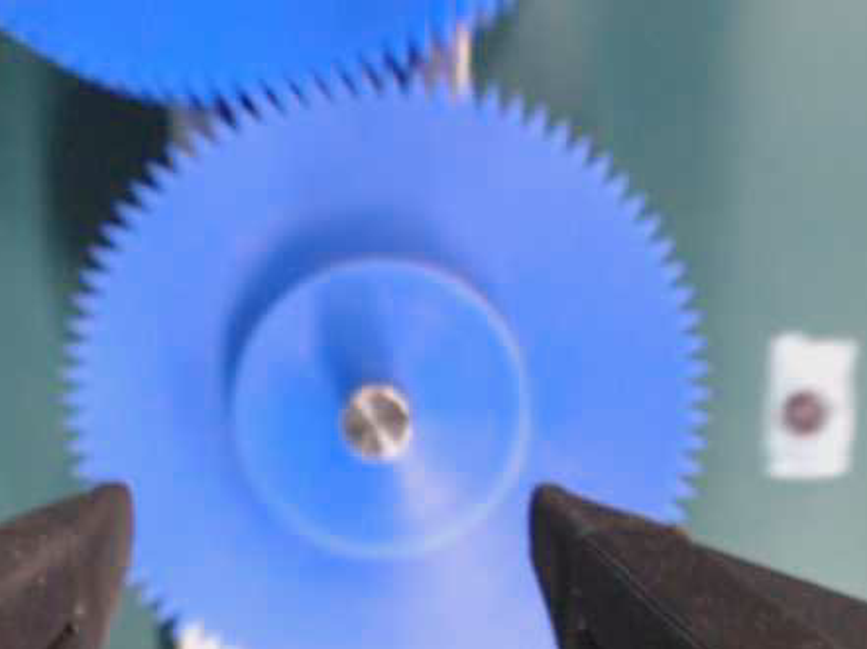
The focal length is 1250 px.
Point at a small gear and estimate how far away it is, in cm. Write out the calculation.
Pixel: (382, 313)
Edges: (74, 344), (697, 428)
Span in the image = sqrt((697 - 74)^2 + (428 - 344)^2) = 629 px
Real span ≈ 12.5 cm
Distance from the camera = focal length * real span / span in the image = 1250 * 12.5 / 629 = 24.8 cm
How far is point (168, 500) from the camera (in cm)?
25.1
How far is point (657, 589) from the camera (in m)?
0.120
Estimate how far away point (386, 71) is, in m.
0.246
